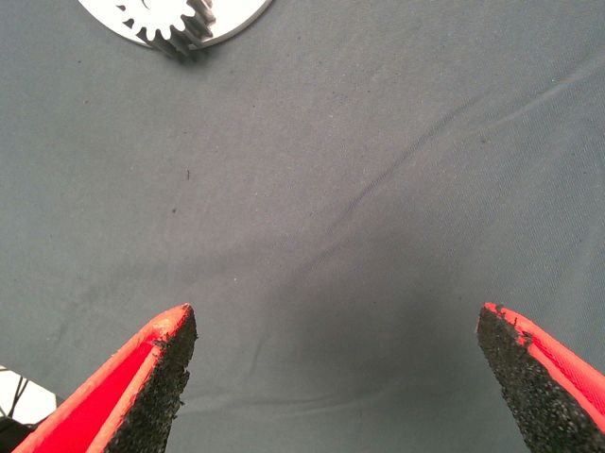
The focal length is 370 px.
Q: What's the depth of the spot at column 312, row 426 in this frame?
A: 0.229 metres, roughly.
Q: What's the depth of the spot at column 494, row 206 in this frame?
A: 0.207 metres, roughly.
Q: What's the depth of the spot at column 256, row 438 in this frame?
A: 0.232 metres, roughly.
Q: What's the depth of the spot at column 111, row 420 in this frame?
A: 0.060 metres, roughly.
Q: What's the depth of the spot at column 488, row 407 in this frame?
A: 0.220 metres, roughly.
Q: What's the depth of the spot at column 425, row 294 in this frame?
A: 0.215 metres, roughly.
